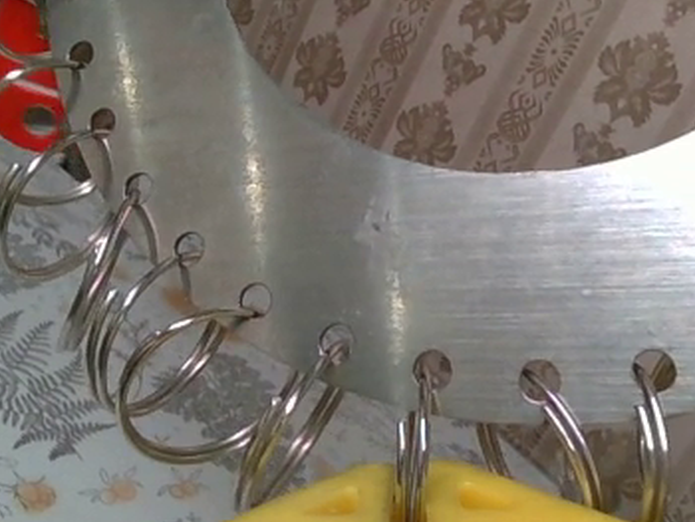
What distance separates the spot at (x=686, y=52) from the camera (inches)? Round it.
22
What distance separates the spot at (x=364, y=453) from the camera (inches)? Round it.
21
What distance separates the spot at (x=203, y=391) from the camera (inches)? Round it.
21
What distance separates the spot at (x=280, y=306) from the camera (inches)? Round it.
4
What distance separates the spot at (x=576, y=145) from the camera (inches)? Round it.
24
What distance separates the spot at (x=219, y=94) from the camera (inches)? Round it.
4
